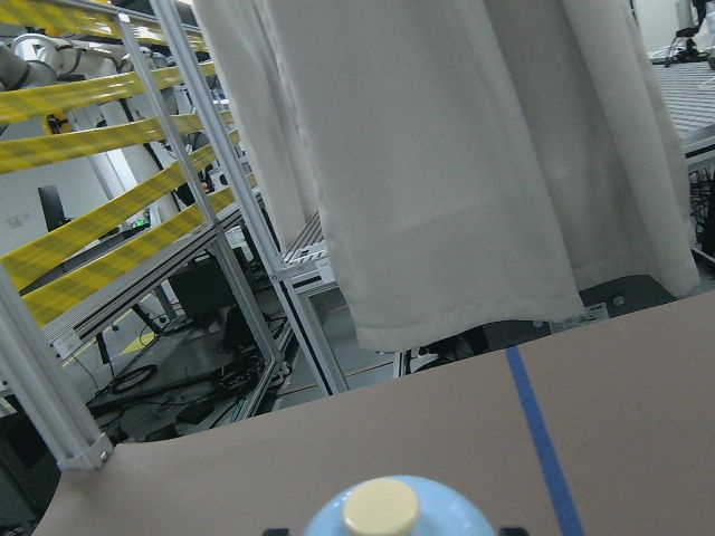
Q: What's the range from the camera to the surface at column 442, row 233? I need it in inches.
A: 37.5
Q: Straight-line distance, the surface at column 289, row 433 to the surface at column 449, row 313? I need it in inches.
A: 24.1
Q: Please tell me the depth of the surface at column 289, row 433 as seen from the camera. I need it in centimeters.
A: 43.4
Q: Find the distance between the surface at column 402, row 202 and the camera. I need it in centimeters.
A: 95.6
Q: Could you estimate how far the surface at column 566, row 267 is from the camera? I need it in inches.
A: 36.6
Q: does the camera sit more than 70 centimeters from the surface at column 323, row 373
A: Yes
